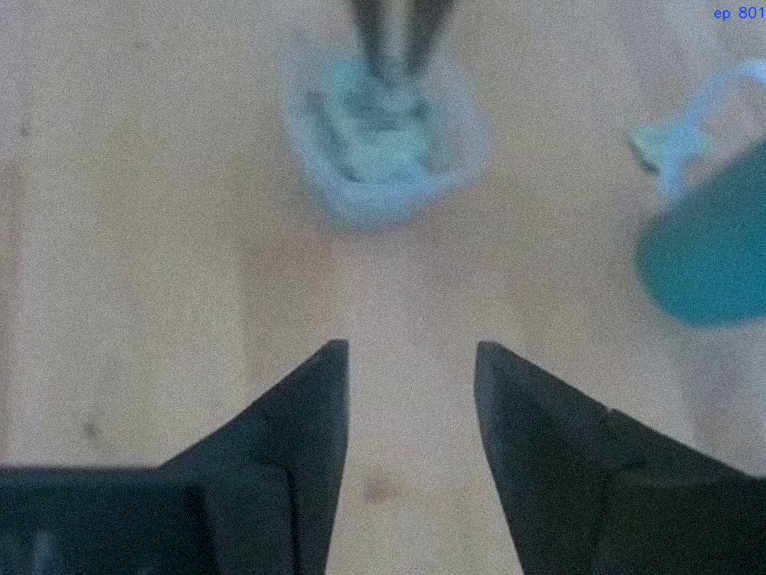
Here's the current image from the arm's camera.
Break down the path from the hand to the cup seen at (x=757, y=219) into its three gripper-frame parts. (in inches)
6.7 to the right, 0.1 up, 5.2 forward
